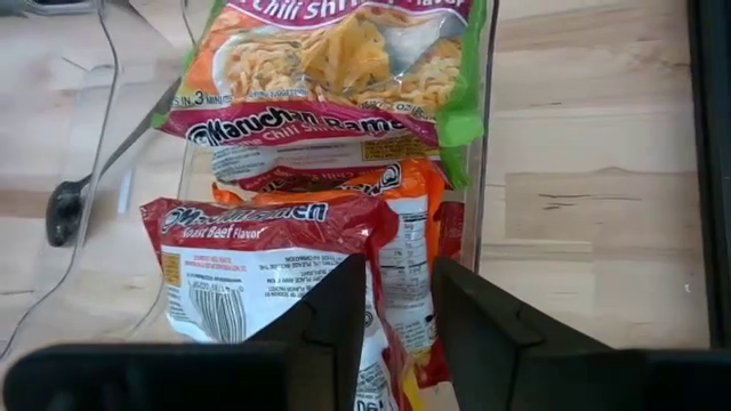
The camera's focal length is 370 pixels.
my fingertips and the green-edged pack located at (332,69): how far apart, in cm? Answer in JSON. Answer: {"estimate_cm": 8.0}
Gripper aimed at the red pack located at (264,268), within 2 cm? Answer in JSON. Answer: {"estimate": false}
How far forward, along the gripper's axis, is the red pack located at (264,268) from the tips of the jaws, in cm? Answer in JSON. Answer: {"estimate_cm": 2.4}
